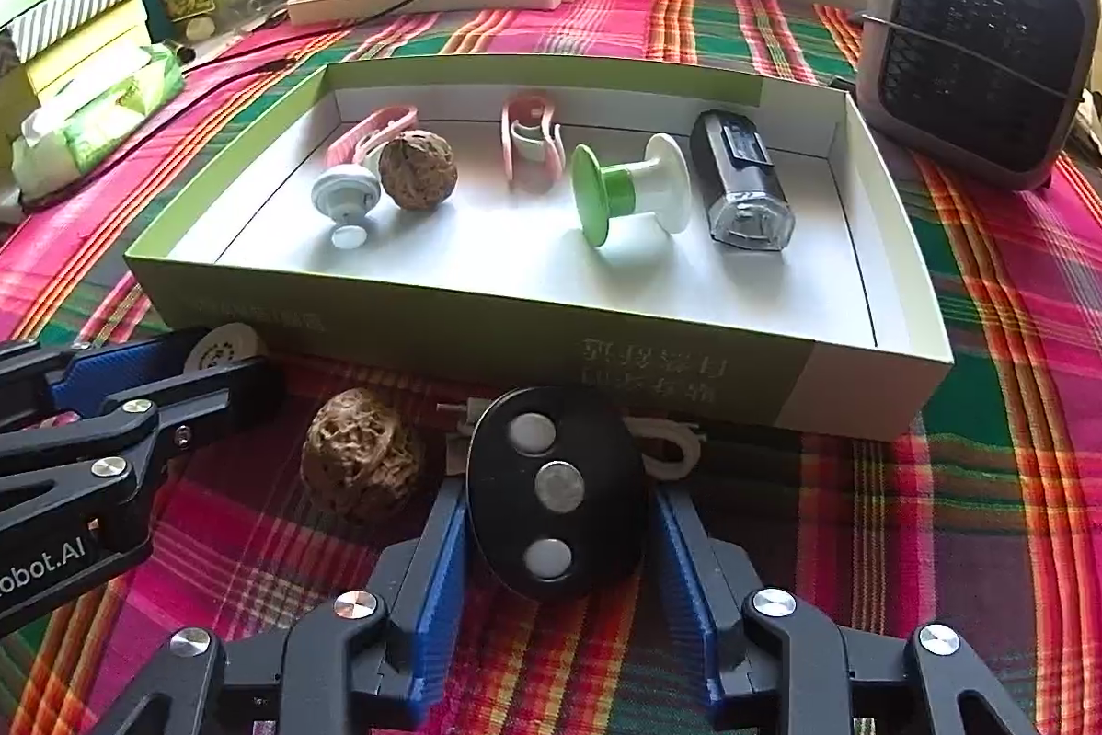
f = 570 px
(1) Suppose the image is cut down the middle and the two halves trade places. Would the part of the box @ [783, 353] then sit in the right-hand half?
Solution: no
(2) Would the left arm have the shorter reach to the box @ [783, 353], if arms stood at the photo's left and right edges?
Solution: no
